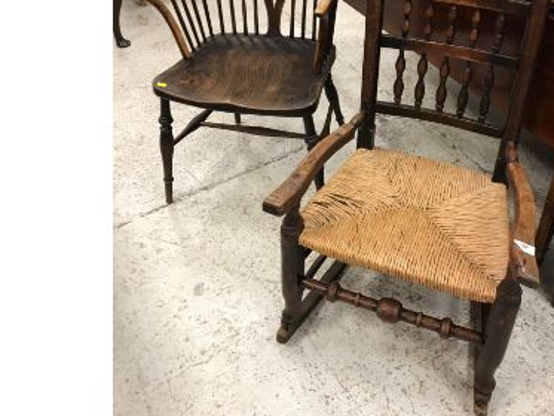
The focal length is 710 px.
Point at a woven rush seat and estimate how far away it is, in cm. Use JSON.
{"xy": [413, 222], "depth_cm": 163.0}
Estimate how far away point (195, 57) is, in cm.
209.9
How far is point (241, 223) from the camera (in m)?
2.182
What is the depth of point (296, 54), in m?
2.134
